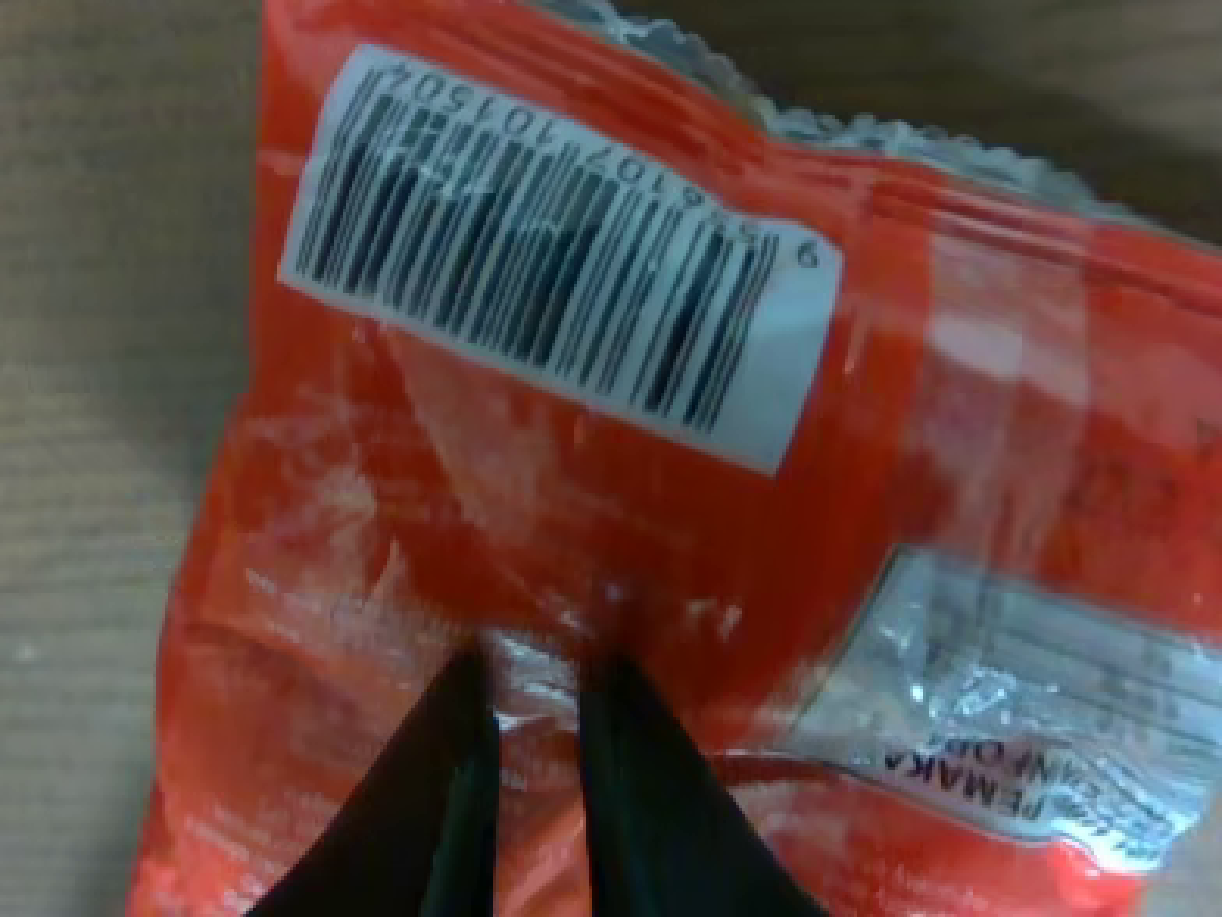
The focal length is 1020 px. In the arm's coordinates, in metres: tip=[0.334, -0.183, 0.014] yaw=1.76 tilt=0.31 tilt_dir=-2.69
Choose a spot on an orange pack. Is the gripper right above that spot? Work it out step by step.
Orange pack: pixel (749, 397)
Going straight down, the gripper lands at: (521, 714)
Offset right in the picture ≈ 0.019 m
Offset up in the picture ≈ 0.032 m
Picture right, in the arm's axes = (cos(yaw), sin(yaw)) = (cos(1.76), sin(1.76)) = (-0.188, 0.982)
Picture up, in the arm's axes = (-sin(yaw), cos(yaw)) = (-0.982, -0.188)
Move = offset right × picture right + offset up × picture up = 0.019 × (-0.188, 0.982) + 0.032 × (-0.982, -0.188) = (-0.035, 0.013) m
Goal = tip + move = (0.334, -0.183) + (-0.035, 0.013) = (0.299, -0.170) m
Length of the move = √((-0.035)² + 0.013²) = 0.037 m
Lined up (within 0.02 m)? 0.037 ≥ 0.02, so no
